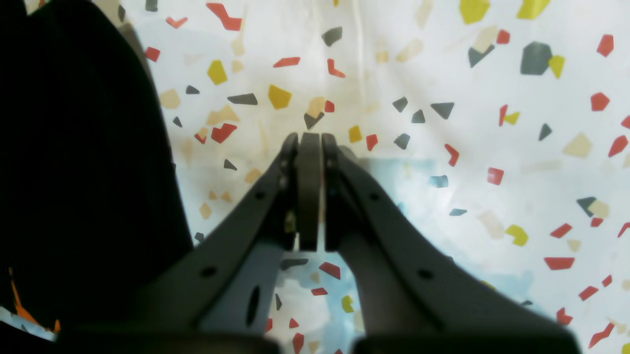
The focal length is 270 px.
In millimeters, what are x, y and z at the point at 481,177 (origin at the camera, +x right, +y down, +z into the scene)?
(86, 0, 139)

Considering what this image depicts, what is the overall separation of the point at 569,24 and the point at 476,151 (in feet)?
0.213

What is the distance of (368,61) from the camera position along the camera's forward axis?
0.442ft

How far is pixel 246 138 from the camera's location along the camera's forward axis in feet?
0.515

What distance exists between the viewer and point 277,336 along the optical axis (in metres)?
0.183

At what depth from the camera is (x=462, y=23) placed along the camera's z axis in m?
0.123

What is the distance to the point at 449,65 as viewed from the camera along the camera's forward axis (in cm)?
12.9

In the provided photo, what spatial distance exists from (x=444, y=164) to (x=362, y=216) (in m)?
0.086

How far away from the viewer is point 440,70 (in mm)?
130

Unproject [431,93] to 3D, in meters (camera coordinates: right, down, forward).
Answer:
(0.058, -0.042, 0.133)

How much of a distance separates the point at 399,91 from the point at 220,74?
97 millimetres

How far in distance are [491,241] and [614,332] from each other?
86 millimetres

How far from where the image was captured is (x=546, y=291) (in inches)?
5.77

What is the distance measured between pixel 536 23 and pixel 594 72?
3.4 cm

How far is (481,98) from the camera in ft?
0.426

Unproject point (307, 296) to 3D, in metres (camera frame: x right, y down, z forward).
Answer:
(-0.005, 0.077, 0.174)

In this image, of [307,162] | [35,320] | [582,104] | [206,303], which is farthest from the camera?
[35,320]

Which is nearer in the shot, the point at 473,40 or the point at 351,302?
the point at 473,40

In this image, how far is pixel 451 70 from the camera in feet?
0.424

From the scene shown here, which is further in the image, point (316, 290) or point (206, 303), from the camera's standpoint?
point (316, 290)

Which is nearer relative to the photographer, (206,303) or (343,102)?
(206,303)

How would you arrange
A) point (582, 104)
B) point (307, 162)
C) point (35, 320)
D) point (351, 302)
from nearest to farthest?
1. point (307, 162)
2. point (582, 104)
3. point (351, 302)
4. point (35, 320)
